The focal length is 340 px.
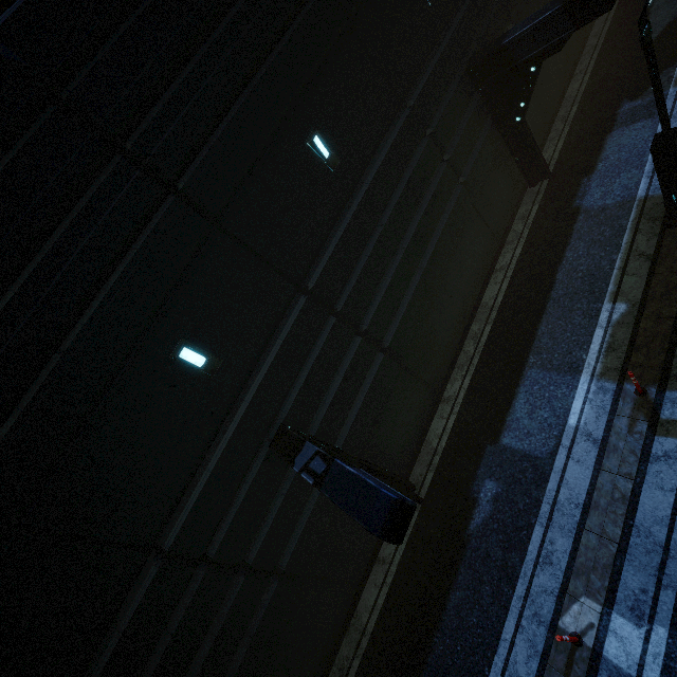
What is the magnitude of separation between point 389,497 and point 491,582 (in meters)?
5.02

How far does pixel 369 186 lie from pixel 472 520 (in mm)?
8717

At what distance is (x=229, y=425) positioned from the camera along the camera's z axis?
703 cm

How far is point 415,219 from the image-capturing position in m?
9.62

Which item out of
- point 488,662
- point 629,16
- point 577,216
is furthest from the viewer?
point 629,16

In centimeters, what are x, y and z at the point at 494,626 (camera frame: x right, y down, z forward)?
(326, 603, 708)

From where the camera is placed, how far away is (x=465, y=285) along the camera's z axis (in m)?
11.4

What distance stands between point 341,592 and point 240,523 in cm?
421

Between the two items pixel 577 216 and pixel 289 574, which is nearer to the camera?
pixel 289 574

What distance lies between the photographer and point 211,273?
669 cm

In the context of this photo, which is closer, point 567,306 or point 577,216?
point 567,306

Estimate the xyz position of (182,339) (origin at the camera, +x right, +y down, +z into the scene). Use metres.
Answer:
(-2.98, 0.01, 6.46)

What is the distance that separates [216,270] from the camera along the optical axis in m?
6.74

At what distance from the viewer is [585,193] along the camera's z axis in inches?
429

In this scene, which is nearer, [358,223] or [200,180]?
[200,180]

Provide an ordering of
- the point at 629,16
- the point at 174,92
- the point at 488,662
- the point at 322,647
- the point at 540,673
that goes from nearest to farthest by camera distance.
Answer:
the point at 174,92 → the point at 540,673 → the point at 488,662 → the point at 322,647 → the point at 629,16

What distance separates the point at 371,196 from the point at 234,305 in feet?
14.6

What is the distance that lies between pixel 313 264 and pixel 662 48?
14.7 m

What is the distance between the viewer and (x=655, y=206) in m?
9.09

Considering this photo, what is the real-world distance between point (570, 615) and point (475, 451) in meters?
3.62

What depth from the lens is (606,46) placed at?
1373cm

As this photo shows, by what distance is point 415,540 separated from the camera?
9172mm

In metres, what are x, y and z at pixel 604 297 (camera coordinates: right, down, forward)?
(6.95, -1.06, 8.84)
